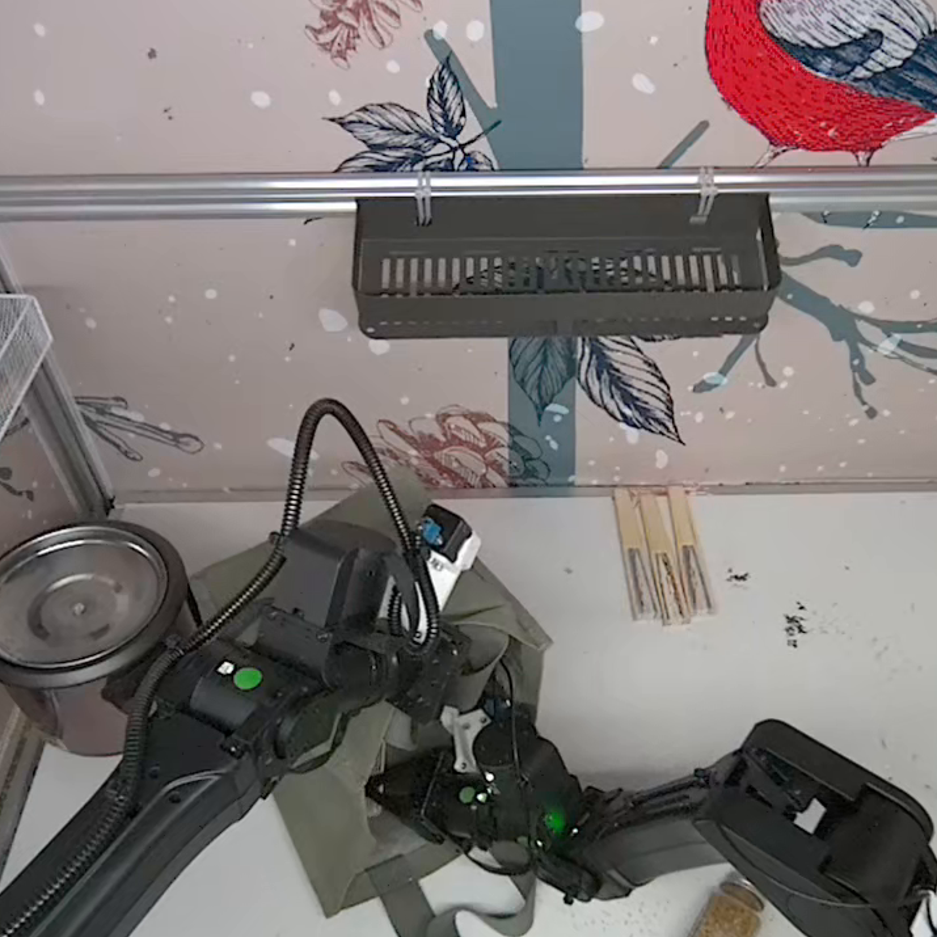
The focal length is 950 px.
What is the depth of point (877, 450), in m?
1.23
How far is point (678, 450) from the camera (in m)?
1.24
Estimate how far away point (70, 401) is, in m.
1.16
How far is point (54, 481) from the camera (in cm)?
119.9
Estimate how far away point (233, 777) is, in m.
0.50
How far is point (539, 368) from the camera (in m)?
1.15
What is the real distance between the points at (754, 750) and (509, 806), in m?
0.25
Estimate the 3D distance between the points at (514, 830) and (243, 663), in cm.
35.9
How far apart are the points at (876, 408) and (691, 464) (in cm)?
23.6
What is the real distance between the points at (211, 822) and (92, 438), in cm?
85.2
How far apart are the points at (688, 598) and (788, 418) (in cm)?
27.7
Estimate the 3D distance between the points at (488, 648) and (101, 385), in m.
0.68
